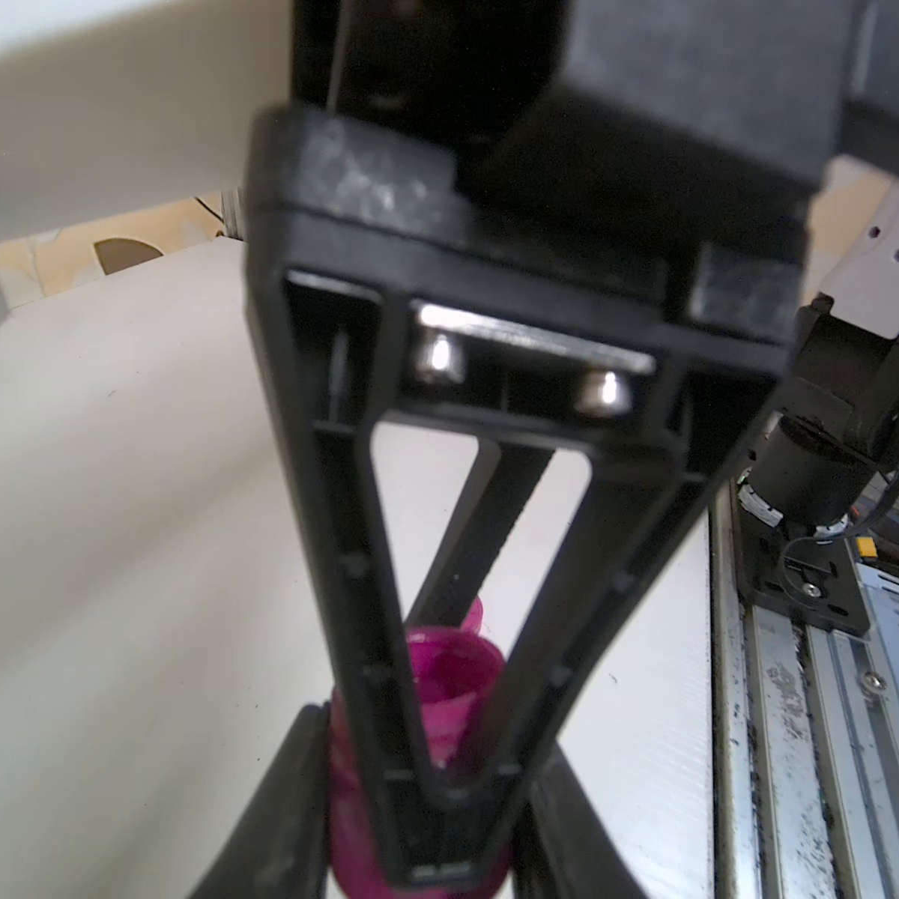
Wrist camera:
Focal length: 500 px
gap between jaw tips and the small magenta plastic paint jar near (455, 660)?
That's about 1.7 cm.
